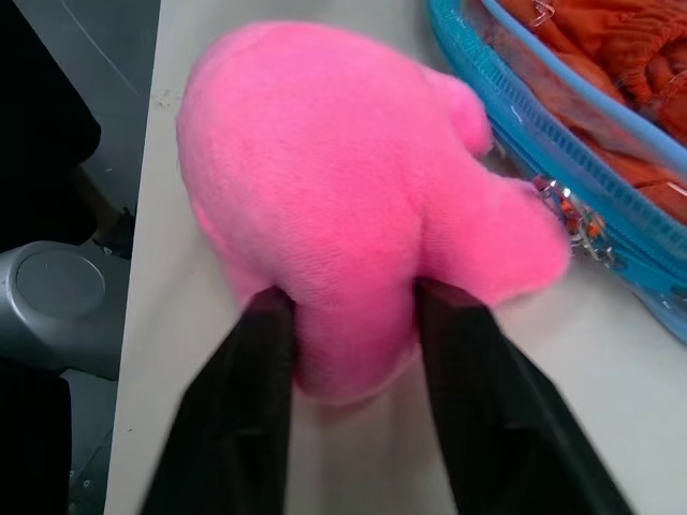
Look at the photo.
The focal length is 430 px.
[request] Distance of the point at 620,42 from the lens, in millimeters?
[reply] Estimated at 127 mm.
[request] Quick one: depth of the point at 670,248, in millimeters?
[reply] Depth: 106 mm.
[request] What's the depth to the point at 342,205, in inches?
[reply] 3.2 in.
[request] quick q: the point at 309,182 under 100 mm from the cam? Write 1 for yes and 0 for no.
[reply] 1
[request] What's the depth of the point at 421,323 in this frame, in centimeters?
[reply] Close to 8.9 cm.
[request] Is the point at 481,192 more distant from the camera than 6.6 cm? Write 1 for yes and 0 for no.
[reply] 1
